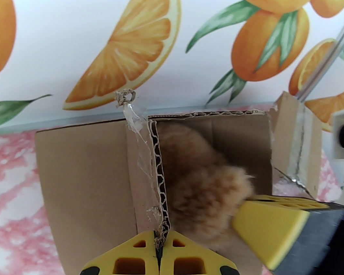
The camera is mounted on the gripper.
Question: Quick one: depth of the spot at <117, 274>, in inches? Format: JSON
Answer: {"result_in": 2.4}

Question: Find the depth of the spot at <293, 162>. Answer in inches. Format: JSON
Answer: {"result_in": 13.0}

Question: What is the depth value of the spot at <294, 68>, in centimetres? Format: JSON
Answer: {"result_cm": 58.9}

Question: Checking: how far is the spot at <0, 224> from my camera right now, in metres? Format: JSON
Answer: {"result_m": 0.289}

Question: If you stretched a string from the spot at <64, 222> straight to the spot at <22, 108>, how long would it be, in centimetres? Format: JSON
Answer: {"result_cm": 38.0}

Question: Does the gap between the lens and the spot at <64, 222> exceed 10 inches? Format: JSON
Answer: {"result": false}

